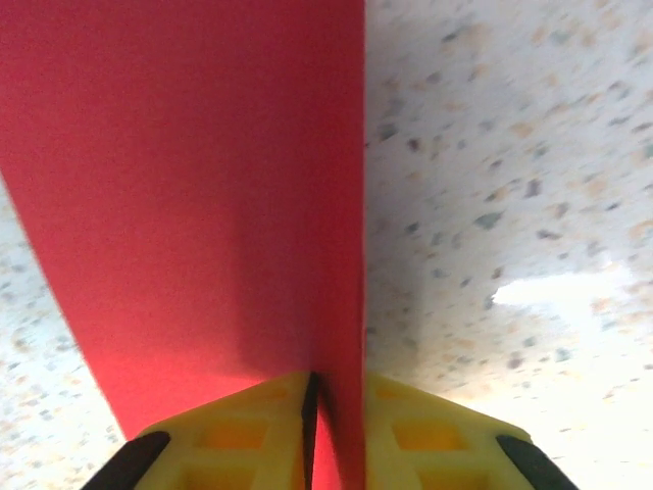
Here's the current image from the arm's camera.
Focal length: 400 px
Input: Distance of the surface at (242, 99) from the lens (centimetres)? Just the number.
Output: 7.7
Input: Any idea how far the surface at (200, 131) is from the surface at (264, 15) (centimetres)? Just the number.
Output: 2.5
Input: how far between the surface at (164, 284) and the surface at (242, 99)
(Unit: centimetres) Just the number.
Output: 4.7
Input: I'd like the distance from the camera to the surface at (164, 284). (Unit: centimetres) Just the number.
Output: 9.4
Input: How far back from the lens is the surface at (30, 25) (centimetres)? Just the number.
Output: 7.7
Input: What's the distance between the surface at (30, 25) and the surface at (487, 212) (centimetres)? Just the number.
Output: 9.7
